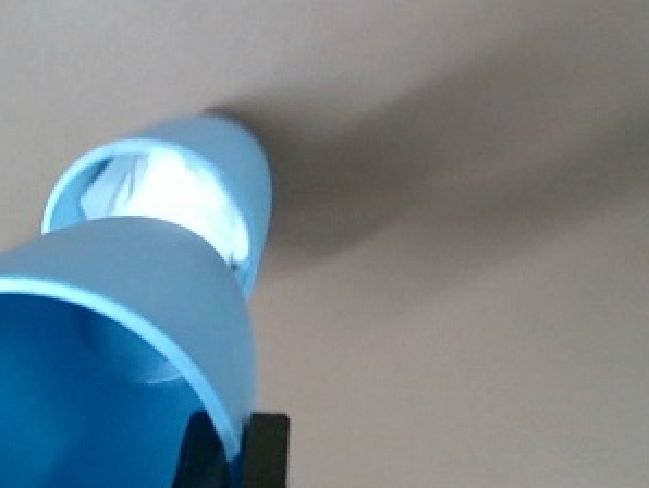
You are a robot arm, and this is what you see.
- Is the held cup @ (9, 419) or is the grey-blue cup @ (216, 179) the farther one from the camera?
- the grey-blue cup
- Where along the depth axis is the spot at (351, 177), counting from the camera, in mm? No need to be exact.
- around 387 mm
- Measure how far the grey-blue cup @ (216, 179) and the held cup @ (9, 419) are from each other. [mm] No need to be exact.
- around 128 mm
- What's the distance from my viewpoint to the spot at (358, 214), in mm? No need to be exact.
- around 393 mm
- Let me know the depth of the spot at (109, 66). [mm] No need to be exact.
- around 377 mm
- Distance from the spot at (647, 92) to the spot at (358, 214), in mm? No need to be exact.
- around 138 mm
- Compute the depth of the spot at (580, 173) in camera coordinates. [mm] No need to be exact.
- around 378 mm
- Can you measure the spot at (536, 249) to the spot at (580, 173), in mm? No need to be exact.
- around 40 mm
